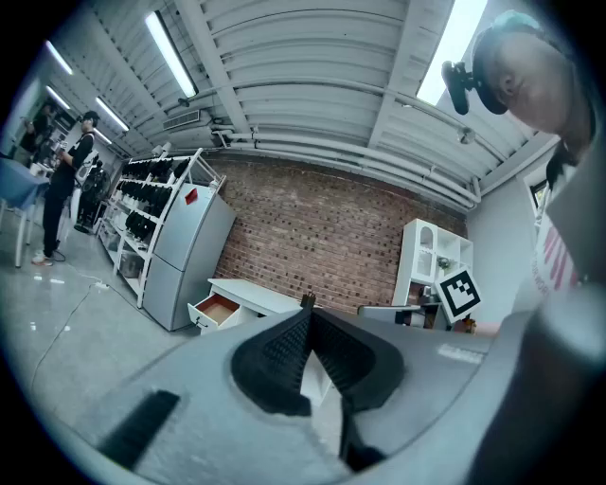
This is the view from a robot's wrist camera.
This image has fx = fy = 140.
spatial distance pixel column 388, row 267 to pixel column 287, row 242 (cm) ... 124
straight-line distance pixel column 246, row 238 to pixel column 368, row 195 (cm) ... 169
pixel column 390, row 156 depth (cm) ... 140
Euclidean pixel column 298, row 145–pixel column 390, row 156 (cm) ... 118
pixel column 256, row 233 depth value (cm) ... 174
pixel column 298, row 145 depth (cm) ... 174
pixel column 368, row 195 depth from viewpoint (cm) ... 179
